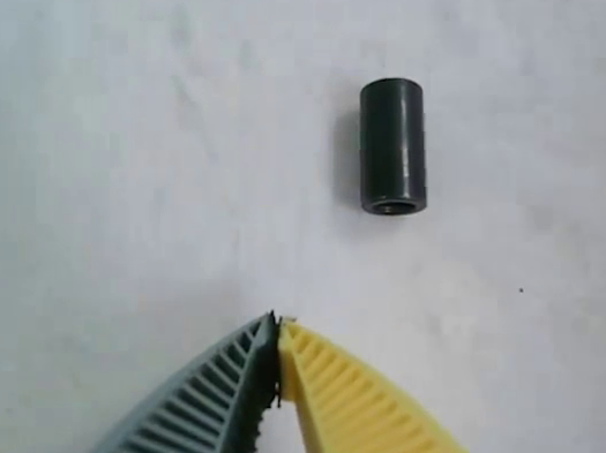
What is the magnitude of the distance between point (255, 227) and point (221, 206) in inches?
0.52

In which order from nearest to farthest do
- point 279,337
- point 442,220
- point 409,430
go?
1. point 409,430
2. point 279,337
3. point 442,220

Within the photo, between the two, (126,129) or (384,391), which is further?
(126,129)

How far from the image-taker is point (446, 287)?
15.1 cm

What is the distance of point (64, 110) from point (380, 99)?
10.4 centimetres

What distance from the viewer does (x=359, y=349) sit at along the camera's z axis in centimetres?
15.0

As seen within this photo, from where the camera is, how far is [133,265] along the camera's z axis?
0.536 ft

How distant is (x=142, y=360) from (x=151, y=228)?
40 millimetres

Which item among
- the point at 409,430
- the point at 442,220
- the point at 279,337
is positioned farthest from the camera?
the point at 442,220

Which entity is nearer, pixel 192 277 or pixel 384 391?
pixel 384 391

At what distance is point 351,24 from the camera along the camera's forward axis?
17.2 cm

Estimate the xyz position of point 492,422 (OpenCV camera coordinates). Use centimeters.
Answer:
(5.2, 5.4, 14.1)

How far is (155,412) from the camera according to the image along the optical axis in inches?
3.55

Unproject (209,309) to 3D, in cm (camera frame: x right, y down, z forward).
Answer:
(-2.8, 2.5, 15.8)

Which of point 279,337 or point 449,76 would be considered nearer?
point 279,337

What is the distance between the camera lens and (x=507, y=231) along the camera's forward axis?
15.4cm

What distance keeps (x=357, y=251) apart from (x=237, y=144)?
2.03 inches

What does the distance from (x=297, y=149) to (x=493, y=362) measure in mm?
86

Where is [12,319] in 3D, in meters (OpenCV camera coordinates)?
(-0.090, 0.029, 0.162)

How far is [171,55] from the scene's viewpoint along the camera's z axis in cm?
17.4

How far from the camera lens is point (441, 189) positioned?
157 mm

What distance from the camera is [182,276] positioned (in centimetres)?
16.1
